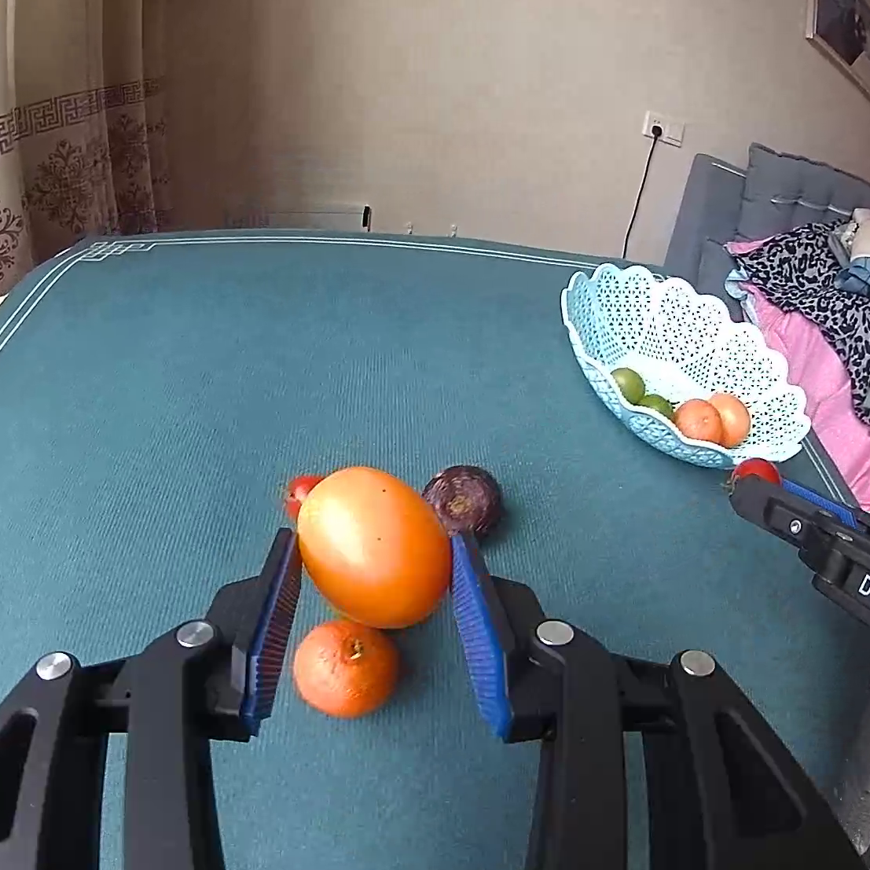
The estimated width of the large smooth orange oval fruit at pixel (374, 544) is 0.042 meters.
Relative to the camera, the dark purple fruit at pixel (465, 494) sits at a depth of 0.228 meters.
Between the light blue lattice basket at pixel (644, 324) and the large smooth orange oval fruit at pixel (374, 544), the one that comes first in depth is the large smooth orange oval fruit.
